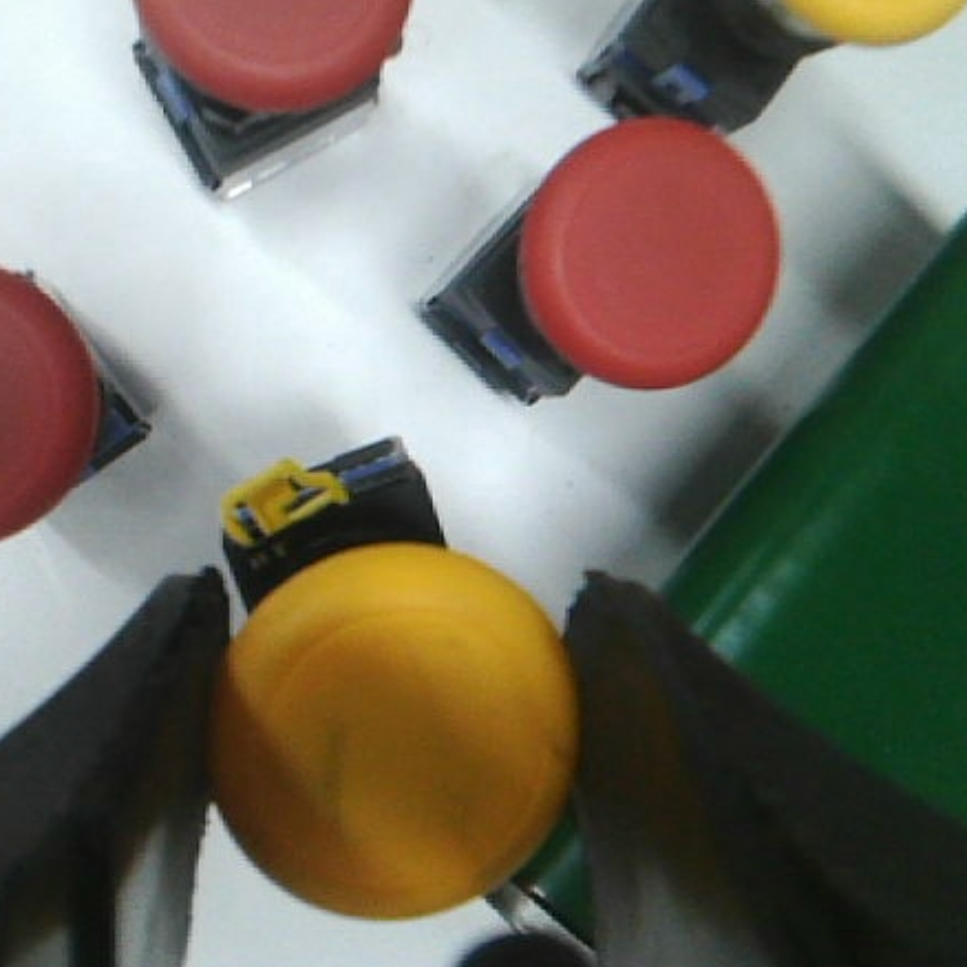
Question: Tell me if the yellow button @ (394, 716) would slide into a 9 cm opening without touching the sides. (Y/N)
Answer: Y.

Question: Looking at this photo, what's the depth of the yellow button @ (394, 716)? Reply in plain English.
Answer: The yellow button @ (394, 716) sits 0.111 m from the camera.

